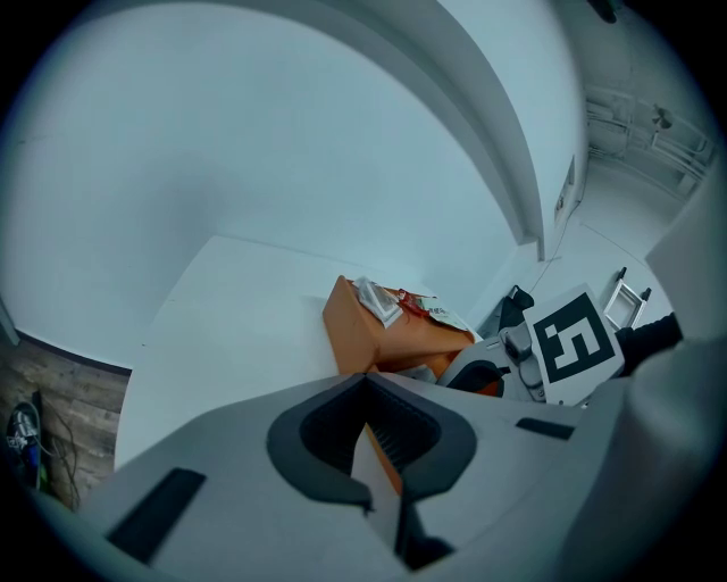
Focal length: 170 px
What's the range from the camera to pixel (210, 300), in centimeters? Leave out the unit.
19.5
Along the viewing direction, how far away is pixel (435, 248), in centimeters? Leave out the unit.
72.1
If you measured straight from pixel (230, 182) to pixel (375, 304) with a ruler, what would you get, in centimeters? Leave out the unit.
42.2
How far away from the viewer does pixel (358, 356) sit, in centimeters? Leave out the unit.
18.3
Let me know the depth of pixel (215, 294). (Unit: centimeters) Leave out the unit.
20.7
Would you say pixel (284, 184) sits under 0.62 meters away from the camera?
Yes
